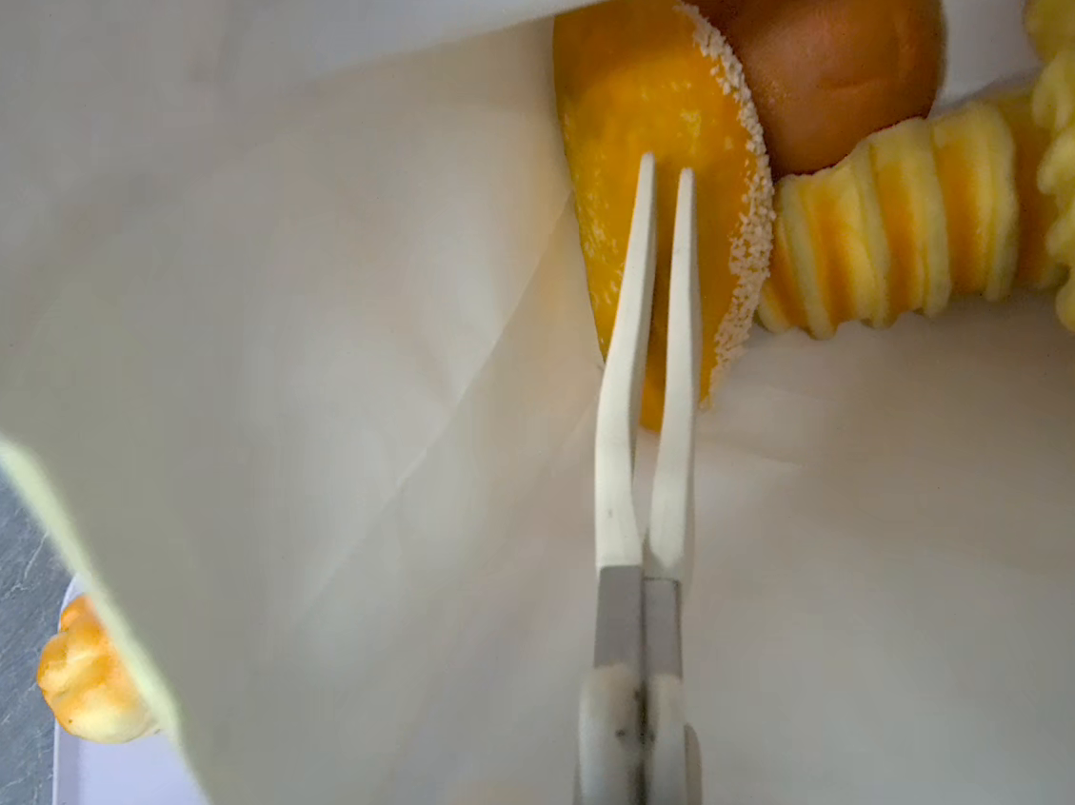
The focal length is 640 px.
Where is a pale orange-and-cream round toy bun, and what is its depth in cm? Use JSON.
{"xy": [91, 697], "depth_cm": 31.2}
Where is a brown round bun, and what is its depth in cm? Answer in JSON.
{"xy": [828, 18], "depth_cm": 15.8}
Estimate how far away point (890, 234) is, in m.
0.176
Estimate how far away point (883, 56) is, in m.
0.162
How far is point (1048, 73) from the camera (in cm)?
14.2
